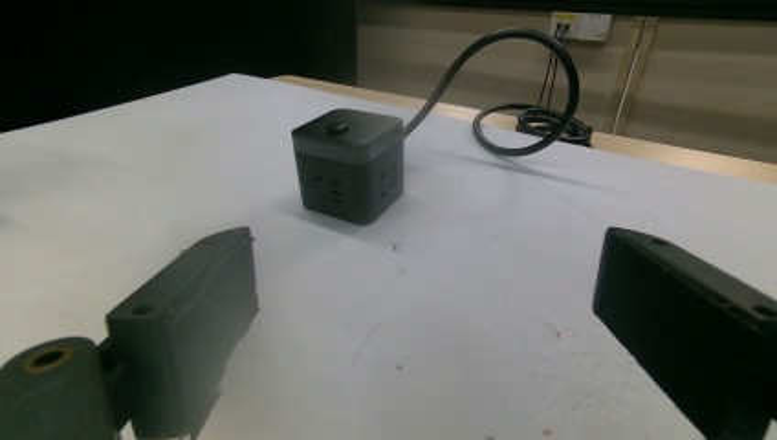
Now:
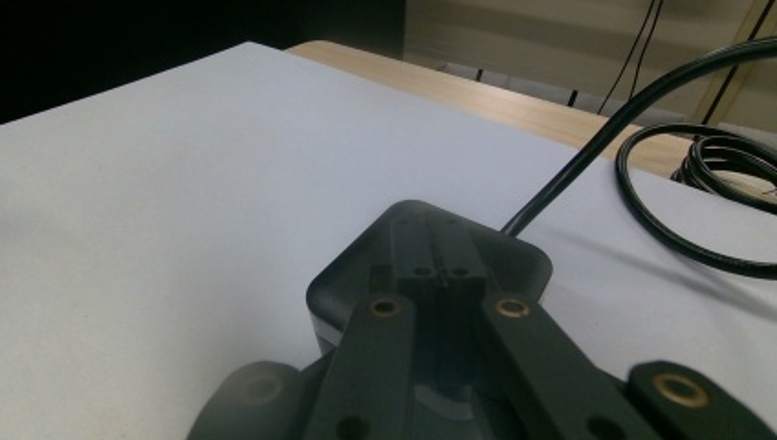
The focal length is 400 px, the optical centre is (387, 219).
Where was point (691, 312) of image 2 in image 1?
[497, 175]
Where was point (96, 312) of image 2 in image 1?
[161, 190]
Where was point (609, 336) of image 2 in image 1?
[451, 184]
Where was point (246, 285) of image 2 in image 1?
[251, 177]
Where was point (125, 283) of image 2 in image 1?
[176, 180]
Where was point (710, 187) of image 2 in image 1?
[527, 132]
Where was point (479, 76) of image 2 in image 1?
hidden
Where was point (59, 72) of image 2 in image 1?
[75, 100]
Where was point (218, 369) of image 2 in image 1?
[240, 204]
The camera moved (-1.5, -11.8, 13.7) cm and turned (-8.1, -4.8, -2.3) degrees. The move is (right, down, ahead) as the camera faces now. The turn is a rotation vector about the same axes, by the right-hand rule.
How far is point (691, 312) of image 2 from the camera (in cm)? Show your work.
In image 1: (497, 175)
Lens distortion: small
Corrected for the turn = (497, 175) rotated by (8.1, 4.8, 2.3) degrees = (540, 120)
Parallax in y = 120 - 312 = -192 px
Pixels from centre = 120 - 219 = -99 px
Depth = (focal length * move down - pixels from centre * move ahead) / parallax = (400 * (-11.8) - (-99) * 13.7) / (-192) = (-4720 - (-1356.3)) / (-192) = -3363.7 / (-192) = 17.5 cm
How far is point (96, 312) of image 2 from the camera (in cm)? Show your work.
In image 1: (161, 190)
Lens distortion: small
Corrected for the turn = (161, 190) rotated by (8.1, 4.8, 2.3) degrees = (201, 126)
Parallax in y = 126 - 312 = -186 px
Pixels from centre = 126 - 219 = -93 px
Depth = (focal length * move down - pixels from centre * move ahead) / parallax = (400 * (-11.8) - (-93) * 13.7) / (-186) = (-4720 - (-1274.1)) / (-186) = -3445.9 / (-186) = 18.5 cm
